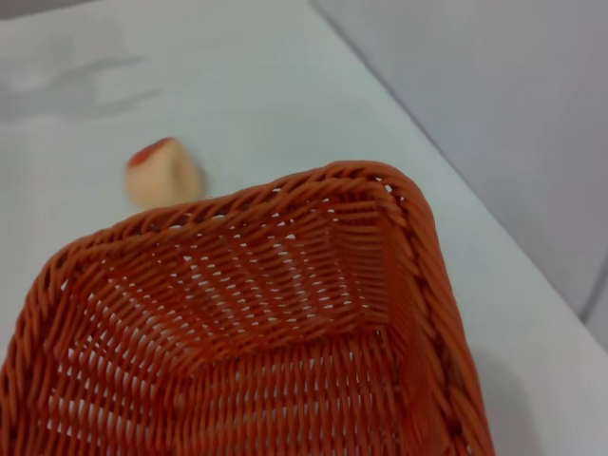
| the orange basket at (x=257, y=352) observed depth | 15 inches |
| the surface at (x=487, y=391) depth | 14 inches |
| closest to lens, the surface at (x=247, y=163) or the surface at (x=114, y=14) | the surface at (x=247, y=163) |
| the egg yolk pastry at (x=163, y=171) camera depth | 17 inches |
